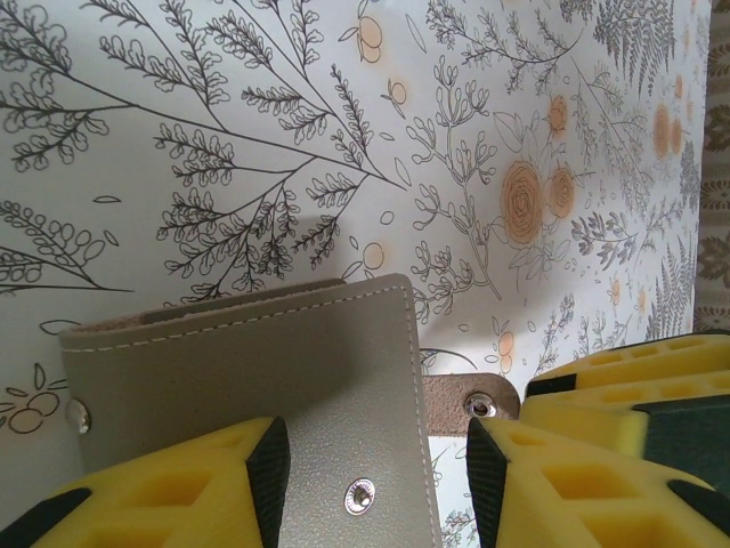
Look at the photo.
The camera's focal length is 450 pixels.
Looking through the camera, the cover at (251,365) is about 9.4 centimetres away.
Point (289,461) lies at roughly 9.5 centimetres from the camera.
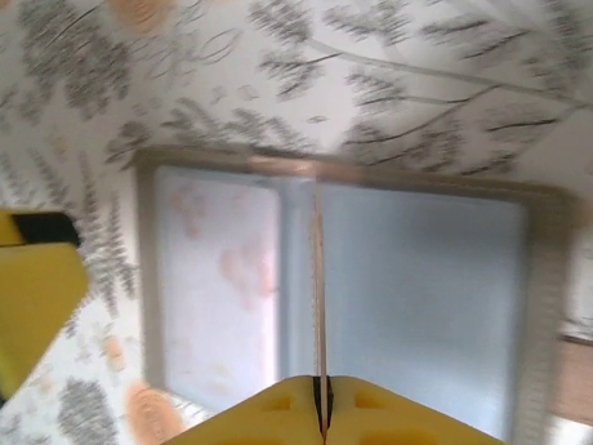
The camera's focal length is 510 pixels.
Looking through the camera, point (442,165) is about 13.9 centimetres away.
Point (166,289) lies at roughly 21.4 centimetres from the camera.
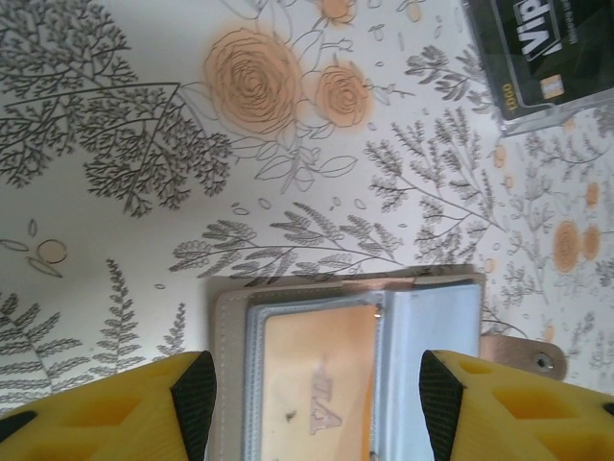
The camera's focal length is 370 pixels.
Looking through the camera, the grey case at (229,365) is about 13.5 centimetres away.
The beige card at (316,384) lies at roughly 15.2 centimetres from the camera.
